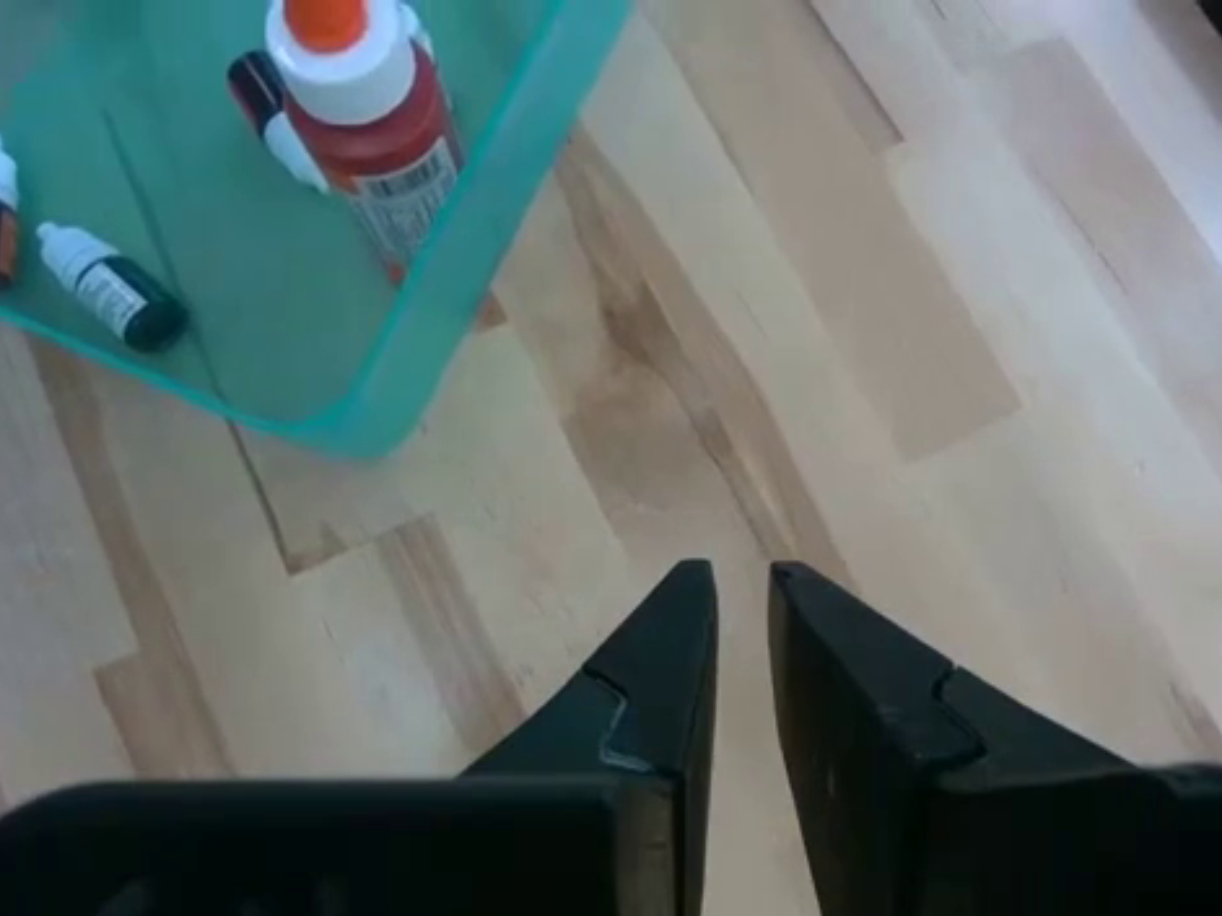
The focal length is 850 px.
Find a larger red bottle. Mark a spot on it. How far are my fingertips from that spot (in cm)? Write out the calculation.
Where the fingertips would meet: at (758, 610), depth ~ 10.9 cm
Larger red bottle: at (359, 73), depth ~ 16.7 cm
Forward = object depth - fingertip depth = 16.7 - 10.9 = 5.8 cm
Right of the fingertips ~ -7.4 cm
Down from the fingertips ~ -9.6 cm
Straight-line distance = sqrt(forward**2 + right**2 + down**2) = sqrt(5.8**2 + (-7.4)**2 + (-9.6)**2) = 13.4 cm
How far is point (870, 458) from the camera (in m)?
0.257
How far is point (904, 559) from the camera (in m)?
0.250
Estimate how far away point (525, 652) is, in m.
0.238
